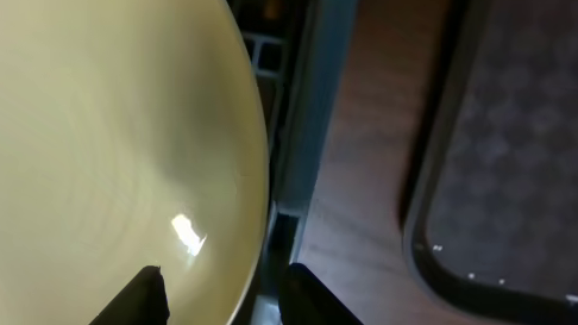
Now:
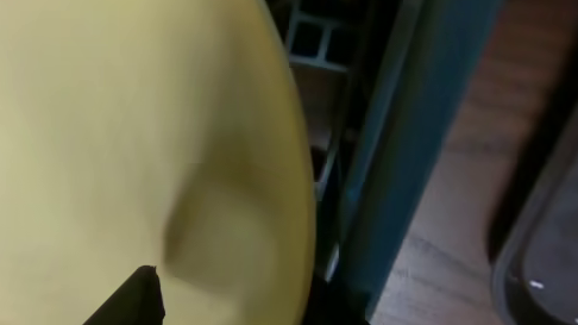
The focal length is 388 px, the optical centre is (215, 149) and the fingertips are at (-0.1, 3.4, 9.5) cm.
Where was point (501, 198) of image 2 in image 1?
[403, 182]
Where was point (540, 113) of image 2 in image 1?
[422, 109]
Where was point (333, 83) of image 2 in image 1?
[267, 87]
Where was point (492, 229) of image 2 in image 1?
[400, 206]
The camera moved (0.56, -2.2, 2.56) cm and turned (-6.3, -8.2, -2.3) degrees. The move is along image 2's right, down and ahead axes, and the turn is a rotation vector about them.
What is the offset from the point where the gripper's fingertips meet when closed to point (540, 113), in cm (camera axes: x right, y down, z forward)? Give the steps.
Same point in image 1: (422, 109)
Lens distortion: small
Without the rotation = (422, 109) rotated by (6.3, 8.2, 2.3) degrees = (507, 70)
Shift in y = 70 - 113 = -43 px
Pixels from centre = 70 - 149 = -79 px
Depth = (focal length × move down - pixels from centre × move ahead) / shift = (388 × (-2.2) - (-79) × 2.56) / (-43) = (-853.6 - (-202.24)) / (-43) = -651.36 / (-43) = 15.1 cm
Right of the camera ≈ 12.8 cm
Down from the camera ≈ -1.4 cm
Offset = (right, down, depth) - fingertips = (12.8, -1.4, 15.1) - (-0.1, 3.4, 9.5) = (12.9, -4.8, 5.6) cm
If I closed now, would that point be between the fingertips? no
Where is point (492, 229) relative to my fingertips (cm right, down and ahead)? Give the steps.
Same point in image 1: (400, 206)
Lens distortion: small
Without the rotation = (400, 206) rotated by (6.3, 8.2, 2.3) degrees = (469, 175)
Shift in y = 175 - 229 = -54 px
Pixels from centre = 175 - 149 = 26 px
Depth = (focal length × move down - pixels from centre × move ahead) / shift = (388 × (-2.2) - 26 × 2.56) / (-54) = (-853.6 - 66.56) / (-54) = -920.16 / (-54) = 17.0 cm
Right of the camera ≈ 12.3 cm
Down from the camera ≈ 3.6 cm
Offset = (right, down, depth) - fingertips = (12.3, 3.6, 17.0) - (-0.1, 3.4, 9.5) = (12.4, 0.2, 7.5) cm
If I closed now, would that point be between the fingertips? no
